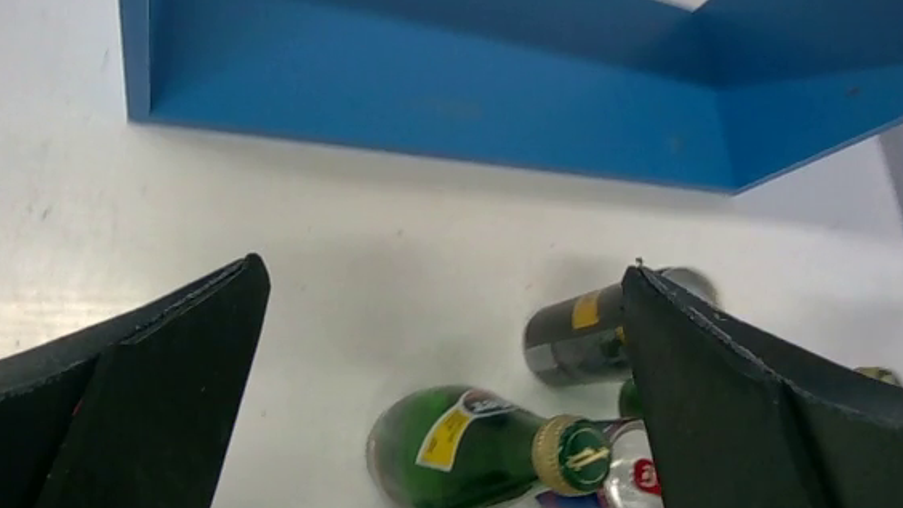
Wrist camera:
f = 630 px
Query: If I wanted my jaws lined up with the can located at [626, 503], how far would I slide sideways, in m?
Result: 0.080 m right to line up with the can located at [626, 503].
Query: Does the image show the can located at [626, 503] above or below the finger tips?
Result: The can located at [626, 503] appears below the finger tips in the image.
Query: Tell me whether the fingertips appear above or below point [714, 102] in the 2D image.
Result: The fingertips appear below point [714, 102] in the 2D image.
